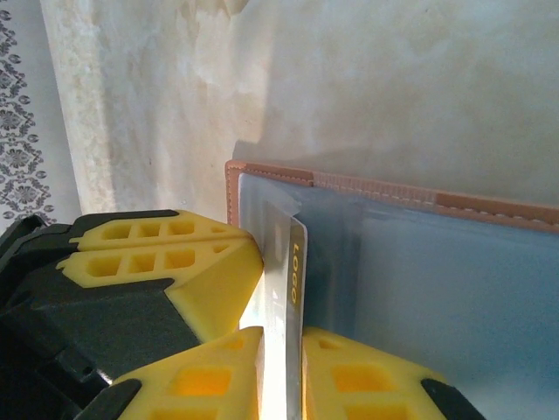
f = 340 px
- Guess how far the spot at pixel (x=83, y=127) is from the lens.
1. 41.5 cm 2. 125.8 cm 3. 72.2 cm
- 1. 41.5 cm
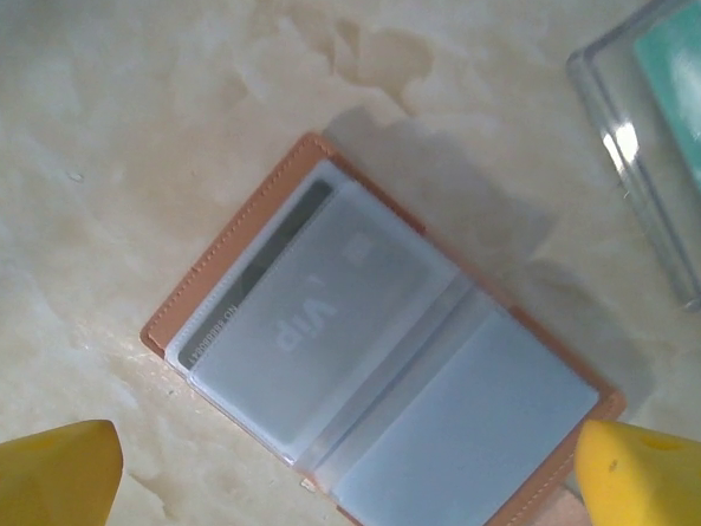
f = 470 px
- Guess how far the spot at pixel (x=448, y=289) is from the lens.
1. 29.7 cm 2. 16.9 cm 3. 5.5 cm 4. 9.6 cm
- 2. 16.9 cm
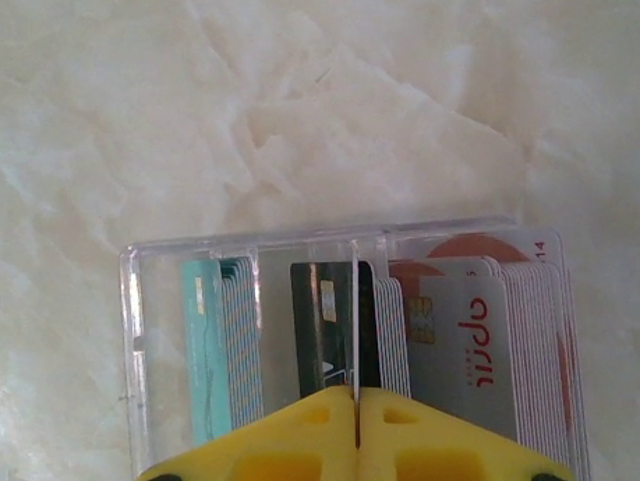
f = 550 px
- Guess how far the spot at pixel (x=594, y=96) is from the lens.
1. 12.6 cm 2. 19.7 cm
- 2. 19.7 cm
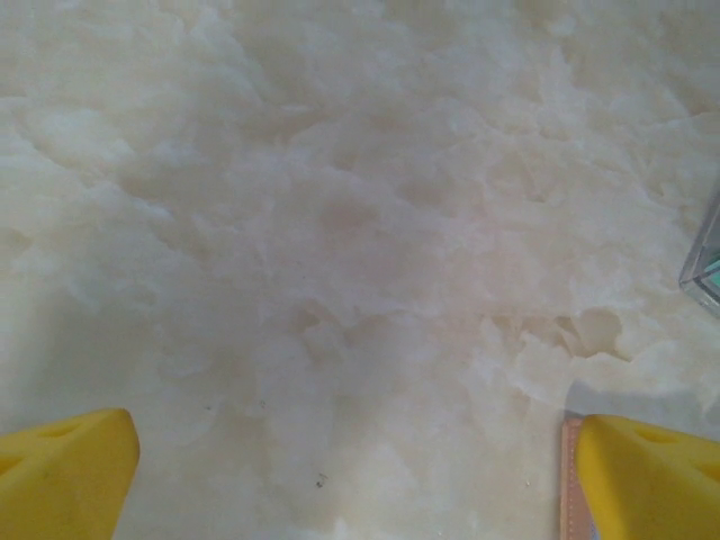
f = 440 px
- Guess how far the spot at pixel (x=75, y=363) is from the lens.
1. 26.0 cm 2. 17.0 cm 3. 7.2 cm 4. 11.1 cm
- 2. 17.0 cm
